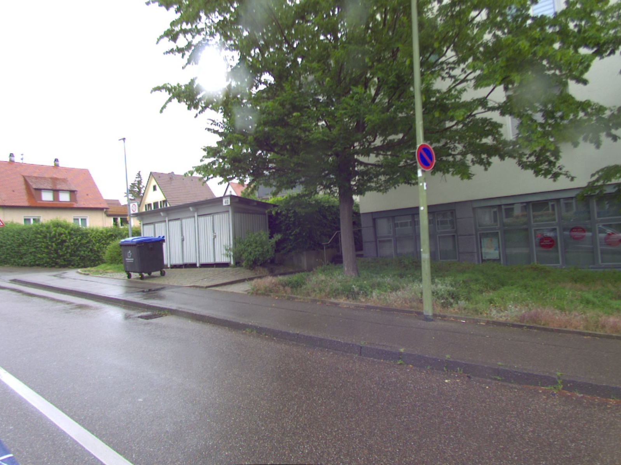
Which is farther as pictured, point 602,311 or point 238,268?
point 238,268

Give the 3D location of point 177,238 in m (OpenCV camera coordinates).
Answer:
(-4.93, 0.21, 13.96)

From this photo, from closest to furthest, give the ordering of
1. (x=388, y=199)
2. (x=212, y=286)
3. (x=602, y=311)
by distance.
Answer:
(x=602, y=311), (x=212, y=286), (x=388, y=199)

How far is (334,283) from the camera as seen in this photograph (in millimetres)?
8409

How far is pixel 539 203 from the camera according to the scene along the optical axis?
1093 centimetres

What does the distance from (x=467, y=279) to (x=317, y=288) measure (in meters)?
2.97

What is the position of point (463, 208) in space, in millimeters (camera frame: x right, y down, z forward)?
(4457, -674, 11730)

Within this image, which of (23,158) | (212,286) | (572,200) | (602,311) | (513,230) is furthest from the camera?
(23,158)

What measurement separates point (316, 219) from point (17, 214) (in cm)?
3643

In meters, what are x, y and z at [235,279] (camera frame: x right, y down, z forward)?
(-2.12, 1.29, 10.70)

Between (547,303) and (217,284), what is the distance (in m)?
7.07

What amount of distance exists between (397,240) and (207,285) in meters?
6.45

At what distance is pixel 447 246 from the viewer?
12.4m

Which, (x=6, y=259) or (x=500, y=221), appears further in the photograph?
(x=6, y=259)

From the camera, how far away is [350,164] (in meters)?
8.35

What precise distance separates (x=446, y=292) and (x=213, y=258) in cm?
815

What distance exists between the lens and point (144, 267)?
11.7 m

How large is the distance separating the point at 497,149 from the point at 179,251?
10.6m

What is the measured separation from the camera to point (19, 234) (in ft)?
64.6

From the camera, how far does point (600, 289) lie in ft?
21.9

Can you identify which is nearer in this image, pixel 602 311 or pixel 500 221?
pixel 602 311

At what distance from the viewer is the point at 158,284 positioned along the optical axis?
10990mm

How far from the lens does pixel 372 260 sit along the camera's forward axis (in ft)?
39.9
